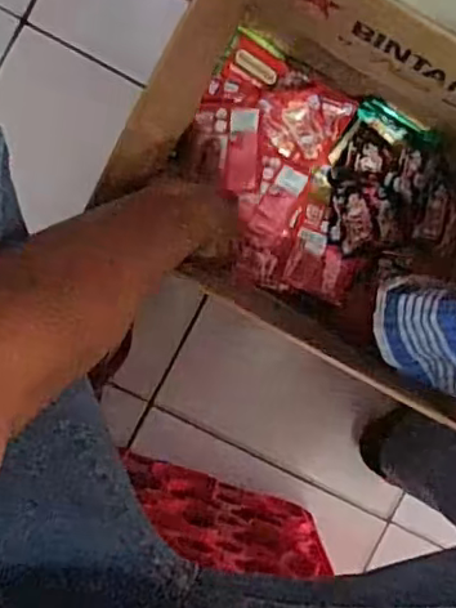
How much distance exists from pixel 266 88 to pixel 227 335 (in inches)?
17.66

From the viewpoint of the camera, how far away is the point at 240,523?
27.37 inches

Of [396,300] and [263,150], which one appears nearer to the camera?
[396,300]

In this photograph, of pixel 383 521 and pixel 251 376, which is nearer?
pixel 383 521

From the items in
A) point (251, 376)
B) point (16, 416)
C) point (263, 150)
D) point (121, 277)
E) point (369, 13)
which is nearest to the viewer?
point (16, 416)

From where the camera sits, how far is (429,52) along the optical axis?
53.6cm

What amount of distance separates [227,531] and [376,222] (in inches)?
12.91

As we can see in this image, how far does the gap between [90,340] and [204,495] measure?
42.0 centimetres

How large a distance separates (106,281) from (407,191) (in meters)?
0.42

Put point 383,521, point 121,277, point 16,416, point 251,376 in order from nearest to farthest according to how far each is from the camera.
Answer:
point 16,416 → point 121,277 → point 383,521 → point 251,376

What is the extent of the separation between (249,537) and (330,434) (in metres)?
0.47

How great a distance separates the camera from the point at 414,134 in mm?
720

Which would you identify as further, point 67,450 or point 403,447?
point 403,447

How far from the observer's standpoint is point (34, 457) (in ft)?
1.26

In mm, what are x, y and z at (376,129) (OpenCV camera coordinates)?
(151, -176, 721)

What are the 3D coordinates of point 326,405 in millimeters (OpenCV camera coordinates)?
(156, 159, 1124)

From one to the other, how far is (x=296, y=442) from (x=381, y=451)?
39.5cm

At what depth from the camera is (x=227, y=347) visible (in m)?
1.10

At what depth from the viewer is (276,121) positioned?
0.72m

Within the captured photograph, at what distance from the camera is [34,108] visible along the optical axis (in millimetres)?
785

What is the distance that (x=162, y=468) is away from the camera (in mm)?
774

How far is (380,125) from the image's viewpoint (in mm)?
719

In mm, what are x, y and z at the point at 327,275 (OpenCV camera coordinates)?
(102, -29, 725)
